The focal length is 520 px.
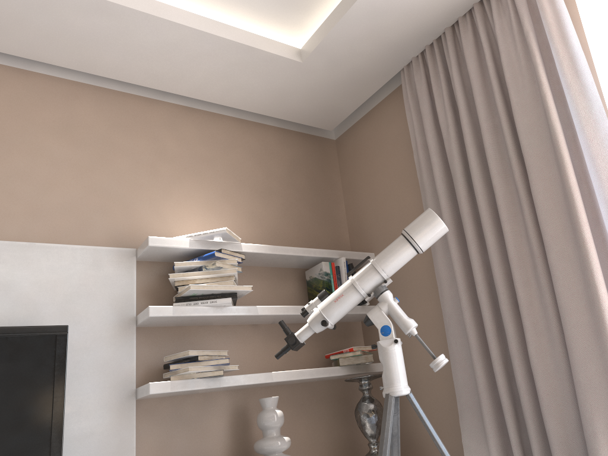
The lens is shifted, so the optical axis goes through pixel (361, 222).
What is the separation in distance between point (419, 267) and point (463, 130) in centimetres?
80

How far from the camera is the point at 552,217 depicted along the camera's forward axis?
2.04 m

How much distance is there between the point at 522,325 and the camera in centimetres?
207

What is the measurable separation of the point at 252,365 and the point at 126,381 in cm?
63

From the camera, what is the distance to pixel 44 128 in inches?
99.5

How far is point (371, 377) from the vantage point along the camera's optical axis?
106 inches

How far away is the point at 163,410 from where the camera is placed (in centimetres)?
240

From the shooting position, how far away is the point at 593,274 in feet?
6.07

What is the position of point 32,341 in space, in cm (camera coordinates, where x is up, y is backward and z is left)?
(-46, -204, 128)

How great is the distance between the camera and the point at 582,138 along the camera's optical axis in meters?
2.02

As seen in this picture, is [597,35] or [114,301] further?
[114,301]

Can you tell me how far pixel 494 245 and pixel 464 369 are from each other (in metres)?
0.60

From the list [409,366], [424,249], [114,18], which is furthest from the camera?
[409,366]

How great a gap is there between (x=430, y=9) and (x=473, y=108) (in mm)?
538

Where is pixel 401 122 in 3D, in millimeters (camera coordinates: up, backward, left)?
(597, -3112, -237)

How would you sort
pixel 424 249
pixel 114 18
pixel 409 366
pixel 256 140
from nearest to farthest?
pixel 424 249 < pixel 114 18 < pixel 409 366 < pixel 256 140

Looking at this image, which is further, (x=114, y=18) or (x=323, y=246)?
(x=323, y=246)

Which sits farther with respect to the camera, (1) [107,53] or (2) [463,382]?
(1) [107,53]

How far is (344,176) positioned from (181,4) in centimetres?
145

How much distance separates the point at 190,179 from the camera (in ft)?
9.50

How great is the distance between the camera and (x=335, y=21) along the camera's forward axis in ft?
8.49

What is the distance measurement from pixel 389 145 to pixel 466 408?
1.57 metres

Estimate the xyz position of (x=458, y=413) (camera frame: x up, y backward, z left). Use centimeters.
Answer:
(-93, -256, -47)
